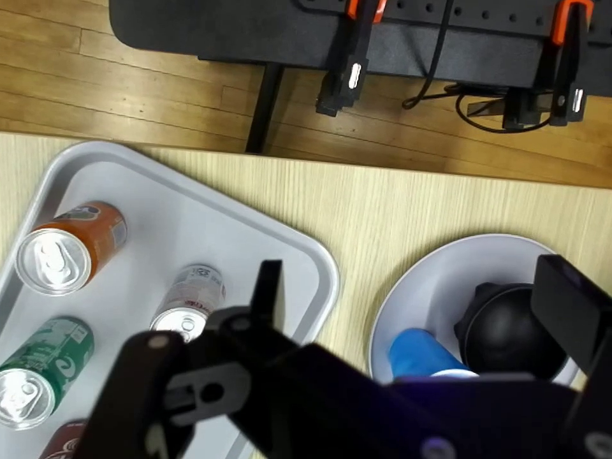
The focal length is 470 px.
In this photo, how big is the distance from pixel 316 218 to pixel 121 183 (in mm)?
194

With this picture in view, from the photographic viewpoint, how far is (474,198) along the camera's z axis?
49.9 centimetres

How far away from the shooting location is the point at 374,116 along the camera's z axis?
121.1 centimetres

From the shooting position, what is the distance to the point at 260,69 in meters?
1.135

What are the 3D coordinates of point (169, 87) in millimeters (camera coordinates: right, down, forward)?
(-328, -343, 1131)

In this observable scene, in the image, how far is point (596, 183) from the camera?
4.349 feet

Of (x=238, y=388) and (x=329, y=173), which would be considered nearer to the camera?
(x=238, y=388)

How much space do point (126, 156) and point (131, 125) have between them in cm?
77.7

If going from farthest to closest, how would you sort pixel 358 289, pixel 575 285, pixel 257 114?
pixel 257 114 > pixel 358 289 > pixel 575 285

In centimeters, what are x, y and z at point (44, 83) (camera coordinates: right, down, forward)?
(-60.8, -34.1, 110.0)

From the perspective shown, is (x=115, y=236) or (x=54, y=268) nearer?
(x=54, y=268)

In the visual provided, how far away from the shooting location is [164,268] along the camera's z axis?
477 millimetres

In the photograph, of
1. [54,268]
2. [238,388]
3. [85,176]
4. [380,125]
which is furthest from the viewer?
[380,125]

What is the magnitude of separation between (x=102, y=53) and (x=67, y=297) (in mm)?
822

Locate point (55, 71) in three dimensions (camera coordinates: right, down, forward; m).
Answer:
(-0.581, -0.367, 1.097)

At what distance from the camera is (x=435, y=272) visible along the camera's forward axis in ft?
1.668

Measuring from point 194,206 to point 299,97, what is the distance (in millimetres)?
778

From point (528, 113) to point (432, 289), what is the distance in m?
0.210

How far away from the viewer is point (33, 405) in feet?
1.266

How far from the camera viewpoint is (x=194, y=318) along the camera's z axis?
383mm

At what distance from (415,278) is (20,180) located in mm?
405

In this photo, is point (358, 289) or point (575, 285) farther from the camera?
point (358, 289)

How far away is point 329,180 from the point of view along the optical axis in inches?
18.82
